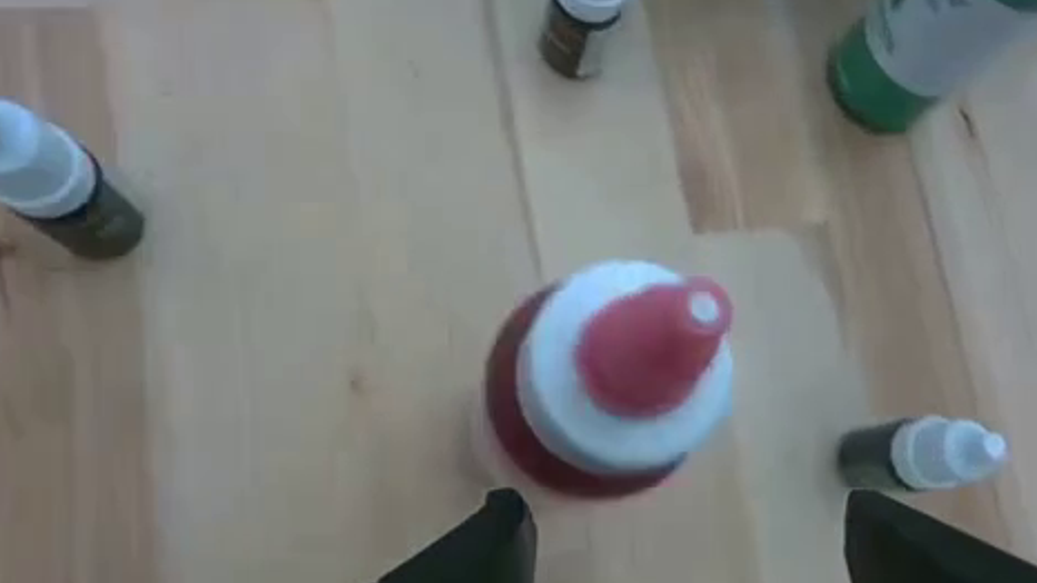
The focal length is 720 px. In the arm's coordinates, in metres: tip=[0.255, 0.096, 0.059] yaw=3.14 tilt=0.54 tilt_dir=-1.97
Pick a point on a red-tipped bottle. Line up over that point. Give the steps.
Red-tipped bottle: pixel (608, 363)
Where the gripper would land: (596, 507)
Offset right in the picture ~ -0.019 m
Offset up in the picture ~ 0.018 m
Picture right, in the arm's axes = (cos(yaw), sin(yaw)) = (cos(3.14), sin(3.14)) = (-1.000, 0.002)
Picture up, in the arm's axes = (-sin(yaw), cos(yaw)) = (-0.002, -1.000)
Move = offset right * picture right + offset up * picture up = -0.019 * (-1.000, 0.002) + 0.018 * (-0.002, -1.000) = (0.019, -0.018) m
Target = tip + move = (0.255, 0.096) + (0.019, -0.018) = (0.274, 0.078) m
Distance to move = sqrt(0.019**2 + (-0.018)**2) = 0.026 m
Lined up before the move (within 0.02 m)? 0.026 >= 0.02, so no
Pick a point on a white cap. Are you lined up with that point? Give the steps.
White cap: pixel (949, 455)
Where the gripper would land: (596, 507)
Offset right in the picture ~ 0.074 m
Offset up in the picture ~ 0.012 m
Picture right, in the arm's axes = (cos(yaw), sin(yaw)) = (cos(3.14), sin(3.14)) = (-1.000, 0.002)
Picture up, in the arm's axes = (-sin(yaw), cos(yaw)) = (-0.002, -1.000)
Move = offset right * picture right + offset up * picture up = 0.074 * (-1.000, 0.002) + 0.012 * (-0.002, -1.000) = (-0.074, -0.012) m
Target = tip + move = (0.255, 0.096) + (-0.074, -0.012) = (0.181, 0.084) m
Distance to move = sqrt((-0.074)**2 + (-0.012)**2) = 0.075 m
Lined up (within 0.02 m)? 0.075 >= 0.02, so no
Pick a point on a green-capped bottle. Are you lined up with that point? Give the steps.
Green-capped bottle: pixel (935, 32)
Where the gripper would land: (596, 507)
Offset right in the picture ~ 0.079 m
Offset up in the picture ~ 0.119 m
Picture right, in the arm's axes = (cos(yaw), sin(yaw)) = (cos(3.14), sin(3.14)) = (-1.000, 0.002)
Picture up, in the arm's axes = (-sin(yaw), cos(yaw)) = (-0.002, -1.000)
Move = offset right * picture right + offset up * picture up = 0.079 * (-1.000, 0.002) + 0.119 * (-0.002, -1.000) = (-0.079, -0.119) m
Target = tip + move = (0.255, 0.096) + (-0.079, -0.119) = (0.176, -0.023) m
Distance to move = sqrt((-0.079)**2 + (-0.119)**2) = 0.143 m
Lined up (within 0.02 m)? 0.143 >= 0.02, so no
